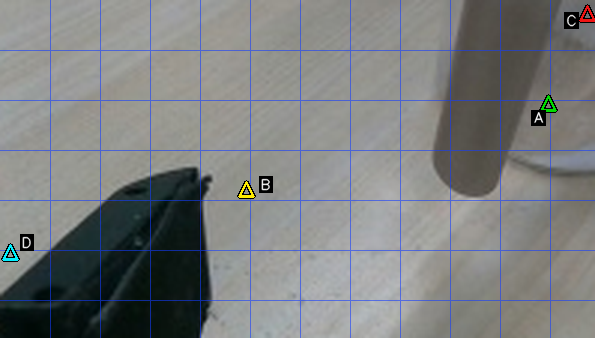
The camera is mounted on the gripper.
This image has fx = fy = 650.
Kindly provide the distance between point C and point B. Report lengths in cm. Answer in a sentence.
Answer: Point B lies at a distance from point C of about 10.0 centimetres.
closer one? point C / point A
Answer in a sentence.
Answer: For point C versus point A, closer to the camera is point C.
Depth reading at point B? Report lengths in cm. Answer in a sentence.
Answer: From the look of it, point B is 18.5 centimetres from the camera.
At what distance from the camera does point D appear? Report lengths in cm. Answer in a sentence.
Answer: The distance between the camera and point D comes out to 17.6 centimetres.
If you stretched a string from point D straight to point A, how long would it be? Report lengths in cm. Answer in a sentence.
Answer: Point A lies at a distance from point D of about 14.2 centimetres.
